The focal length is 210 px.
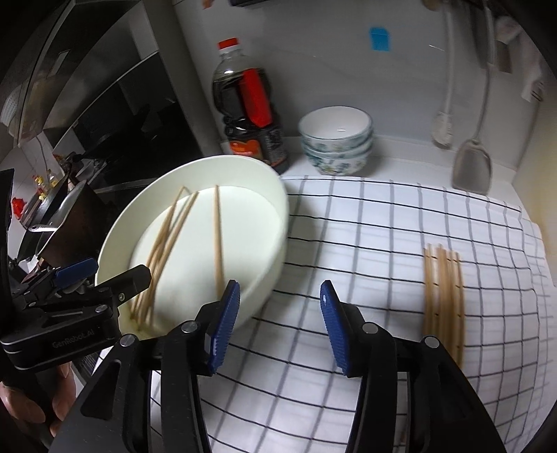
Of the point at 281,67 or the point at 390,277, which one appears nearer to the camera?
the point at 390,277

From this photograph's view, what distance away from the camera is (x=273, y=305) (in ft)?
0.785

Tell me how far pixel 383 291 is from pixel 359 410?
0.671 feet

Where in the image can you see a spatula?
[473, 167]

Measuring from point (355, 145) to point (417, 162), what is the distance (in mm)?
186

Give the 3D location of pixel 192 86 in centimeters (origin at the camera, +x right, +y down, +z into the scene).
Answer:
(-17.3, -29.9, 32.1)

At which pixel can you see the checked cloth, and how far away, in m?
(348, 244), 0.269 m

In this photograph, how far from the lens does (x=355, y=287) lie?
0.233 meters

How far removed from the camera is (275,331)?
8.63 inches

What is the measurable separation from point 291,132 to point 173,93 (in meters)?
0.249

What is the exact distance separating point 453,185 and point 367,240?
0.724 feet

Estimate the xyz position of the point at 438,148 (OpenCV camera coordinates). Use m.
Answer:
(0.314, -0.177, 0.309)

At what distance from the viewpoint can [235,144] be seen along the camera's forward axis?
33.0cm

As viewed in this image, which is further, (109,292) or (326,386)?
(326,386)

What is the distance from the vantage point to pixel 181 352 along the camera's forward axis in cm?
6.1

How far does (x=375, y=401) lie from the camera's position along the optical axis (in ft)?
0.139

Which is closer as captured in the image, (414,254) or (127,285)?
(127,285)

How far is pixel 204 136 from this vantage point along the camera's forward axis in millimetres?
394

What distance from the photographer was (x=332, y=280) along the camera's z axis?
0.799ft
